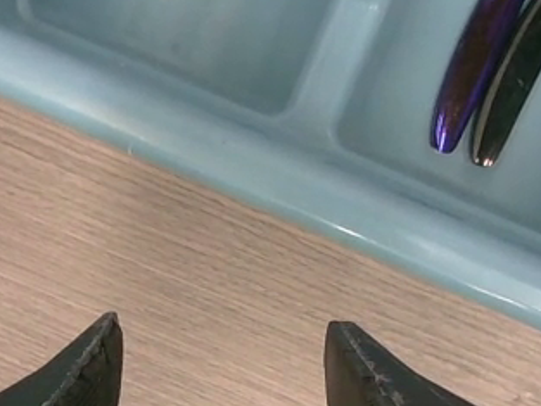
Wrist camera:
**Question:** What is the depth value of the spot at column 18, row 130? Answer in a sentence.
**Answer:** The camera's distance to the spot at column 18, row 130 comes out to 300mm.

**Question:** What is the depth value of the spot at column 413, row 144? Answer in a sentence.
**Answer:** The camera's distance to the spot at column 413, row 144 comes out to 286mm.

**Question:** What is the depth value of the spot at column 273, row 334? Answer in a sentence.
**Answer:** The camera's distance to the spot at column 273, row 334 comes out to 299mm.

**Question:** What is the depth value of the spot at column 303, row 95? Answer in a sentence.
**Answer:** The camera's distance to the spot at column 303, row 95 comes out to 242mm.

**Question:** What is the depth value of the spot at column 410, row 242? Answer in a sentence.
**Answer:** The camera's distance to the spot at column 410, row 242 comes out to 201mm.

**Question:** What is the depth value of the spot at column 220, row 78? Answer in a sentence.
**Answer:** The camera's distance to the spot at column 220, row 78 comes out to 286mm.

